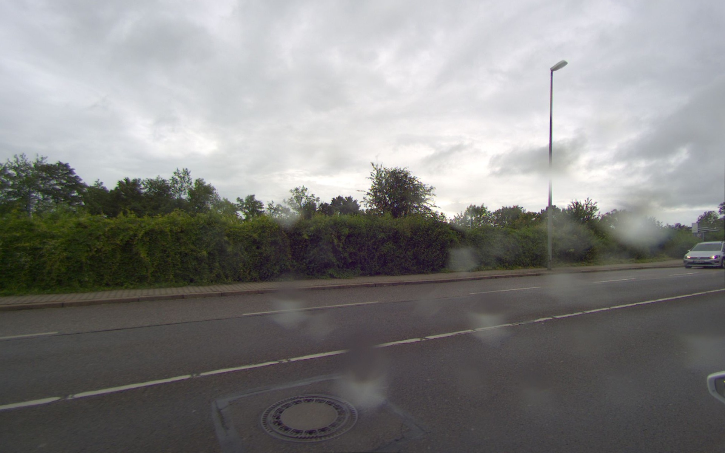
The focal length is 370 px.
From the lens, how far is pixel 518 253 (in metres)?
19.7

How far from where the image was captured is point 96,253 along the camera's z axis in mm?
10353

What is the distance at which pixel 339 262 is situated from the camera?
14085 millimetres

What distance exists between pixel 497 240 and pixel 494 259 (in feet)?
3.08

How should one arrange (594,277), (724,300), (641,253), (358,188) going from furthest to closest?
(641,253)
(358,188)
(594,277)
(724,300)

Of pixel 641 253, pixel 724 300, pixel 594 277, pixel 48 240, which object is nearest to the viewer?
pixel 724 300

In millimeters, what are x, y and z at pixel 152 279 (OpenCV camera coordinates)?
(-6242, 1422, 10893)

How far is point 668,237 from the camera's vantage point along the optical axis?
3400cm

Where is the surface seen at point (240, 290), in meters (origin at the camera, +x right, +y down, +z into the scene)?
(-3.44, 1.64, 10.26)

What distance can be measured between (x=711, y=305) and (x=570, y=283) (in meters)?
3.99

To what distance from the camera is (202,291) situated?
981 centimetres

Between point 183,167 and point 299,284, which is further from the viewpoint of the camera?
point 183,167

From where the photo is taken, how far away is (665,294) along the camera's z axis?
30.7 feet

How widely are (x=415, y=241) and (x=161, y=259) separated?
9.76 meters

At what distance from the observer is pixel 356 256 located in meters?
14.7

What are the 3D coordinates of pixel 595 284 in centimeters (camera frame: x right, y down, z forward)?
(732, 169, 1184)

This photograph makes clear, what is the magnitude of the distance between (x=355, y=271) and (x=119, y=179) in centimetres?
6799

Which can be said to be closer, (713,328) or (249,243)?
(713,328)

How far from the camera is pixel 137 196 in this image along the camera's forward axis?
67.1 m

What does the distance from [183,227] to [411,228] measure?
9.01 meters

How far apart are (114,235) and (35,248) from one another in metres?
1.75

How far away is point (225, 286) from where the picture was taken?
10.8m
